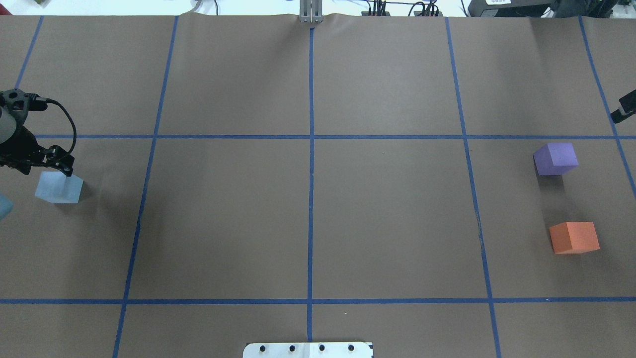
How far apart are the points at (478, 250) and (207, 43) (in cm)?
91.0
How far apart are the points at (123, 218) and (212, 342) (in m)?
0.355
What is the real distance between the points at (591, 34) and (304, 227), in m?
1.026
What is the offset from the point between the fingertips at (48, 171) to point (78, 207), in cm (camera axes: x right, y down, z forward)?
3.8, 8.5, 4.0
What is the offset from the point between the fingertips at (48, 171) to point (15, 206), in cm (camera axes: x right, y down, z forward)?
-10.8, 8.1, 3.8
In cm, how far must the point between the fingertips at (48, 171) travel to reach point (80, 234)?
15.8
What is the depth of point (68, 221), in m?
0.816
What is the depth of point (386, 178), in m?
0.861
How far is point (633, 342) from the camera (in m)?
0.737
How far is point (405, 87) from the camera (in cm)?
95.7
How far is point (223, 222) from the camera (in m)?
0.820
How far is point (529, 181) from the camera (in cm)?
86.2
